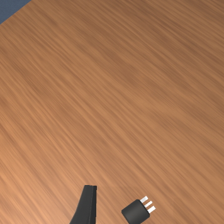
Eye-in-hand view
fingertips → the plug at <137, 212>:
29.7 cm
